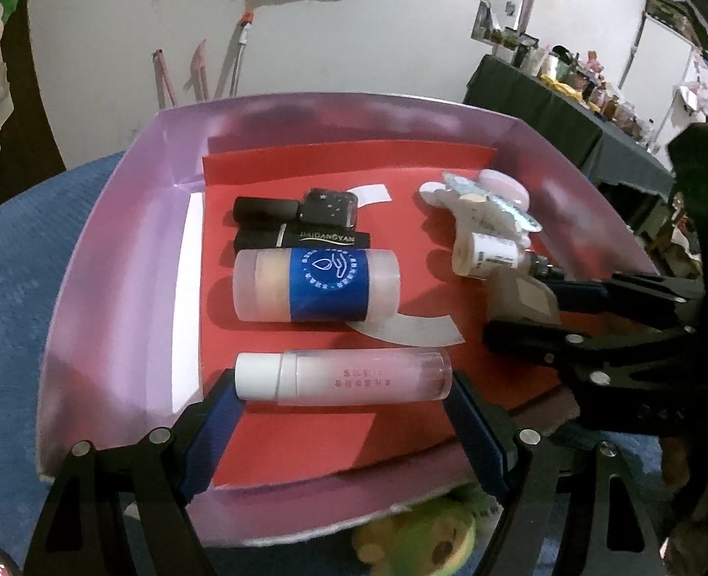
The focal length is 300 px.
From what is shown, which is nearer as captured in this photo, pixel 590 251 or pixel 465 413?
pixel 465 413

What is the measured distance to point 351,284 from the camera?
0.132 m

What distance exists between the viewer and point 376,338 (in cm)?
15.3

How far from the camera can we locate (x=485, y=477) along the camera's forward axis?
6.6 centimetres

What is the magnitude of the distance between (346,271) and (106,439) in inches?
4.88

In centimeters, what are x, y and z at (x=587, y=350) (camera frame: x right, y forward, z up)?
(8.9, 8.8, -2.3)

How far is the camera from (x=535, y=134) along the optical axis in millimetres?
214

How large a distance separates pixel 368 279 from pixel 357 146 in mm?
133

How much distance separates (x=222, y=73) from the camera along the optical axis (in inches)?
31.53

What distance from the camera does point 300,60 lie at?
0.856 metres

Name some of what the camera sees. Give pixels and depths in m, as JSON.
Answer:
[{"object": "shallow pink tray", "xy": [114, 273], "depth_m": 0.111}, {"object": "red liner", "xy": [297, 441], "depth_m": 0.117}, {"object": "black tube", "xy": [301, 238], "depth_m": 0.161}, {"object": "white cap", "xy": [259, 377], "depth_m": 0.095}, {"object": "blue label", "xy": [316, 285], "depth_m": 0.130}]

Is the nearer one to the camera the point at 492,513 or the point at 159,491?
the point at 159,491

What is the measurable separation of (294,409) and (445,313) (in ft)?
0.321

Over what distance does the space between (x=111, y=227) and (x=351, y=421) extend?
5.73 inches

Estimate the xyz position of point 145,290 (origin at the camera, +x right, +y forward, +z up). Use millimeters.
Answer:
(-120, 145, -1)

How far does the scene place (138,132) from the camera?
2.781 feet

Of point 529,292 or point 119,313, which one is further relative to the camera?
point 529,292

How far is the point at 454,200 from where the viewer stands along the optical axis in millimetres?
202
